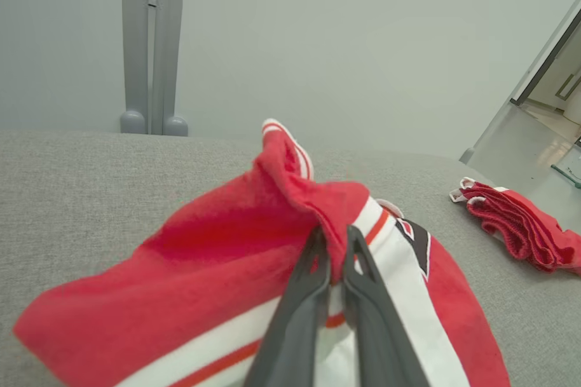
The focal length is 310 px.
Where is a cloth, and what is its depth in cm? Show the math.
Pixel: (553, 248)
Endpoints: (510, 253), (539, 209)
Apparent size = √((539 - 510)² + (253 - 209)²) = 53 px
Real size ≈ 5.6 cm
Distance = focal length · real size / apparent size = 310 · 5.6 / 53 = 32.8 cm
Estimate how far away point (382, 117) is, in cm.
80.1
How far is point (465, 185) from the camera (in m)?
0.40
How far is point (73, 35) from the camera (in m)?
0.43
